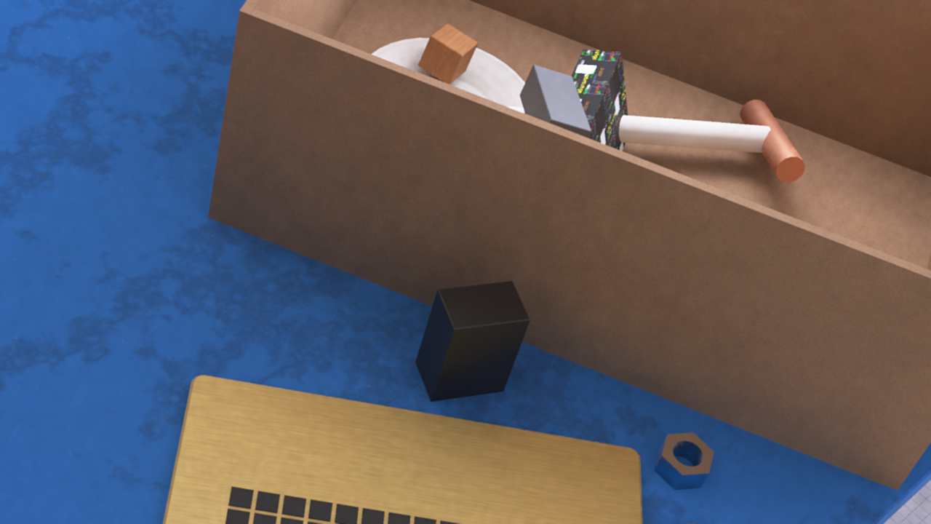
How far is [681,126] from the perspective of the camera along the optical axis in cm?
153.1

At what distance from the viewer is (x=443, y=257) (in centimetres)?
134.0

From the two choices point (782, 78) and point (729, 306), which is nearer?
point (729, 306)

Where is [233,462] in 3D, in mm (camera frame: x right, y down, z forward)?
(-167, 144, 1221)

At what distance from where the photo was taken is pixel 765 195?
61.30 inches

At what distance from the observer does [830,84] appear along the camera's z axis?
159.3 centimetres

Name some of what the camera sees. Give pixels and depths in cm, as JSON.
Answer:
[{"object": "block", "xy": [447, 54], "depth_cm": 152.6}]

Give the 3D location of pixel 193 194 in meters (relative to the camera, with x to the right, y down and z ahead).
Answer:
(-0.226, -0.056, 1.407)

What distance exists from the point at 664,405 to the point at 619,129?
0.923 feet

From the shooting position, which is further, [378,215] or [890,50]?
[890,50]

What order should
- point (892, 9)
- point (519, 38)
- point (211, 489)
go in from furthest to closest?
point (519, 38), point (892, 9), point (211, 489)

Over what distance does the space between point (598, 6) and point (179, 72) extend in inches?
15.92

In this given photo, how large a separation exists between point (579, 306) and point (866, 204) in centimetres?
38.9

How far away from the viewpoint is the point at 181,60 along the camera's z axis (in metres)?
1.514

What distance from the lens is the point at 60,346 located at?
127.3 cm

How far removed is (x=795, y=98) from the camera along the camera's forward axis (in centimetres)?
161.5

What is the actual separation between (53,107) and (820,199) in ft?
2.283

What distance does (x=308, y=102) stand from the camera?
1.275 metres
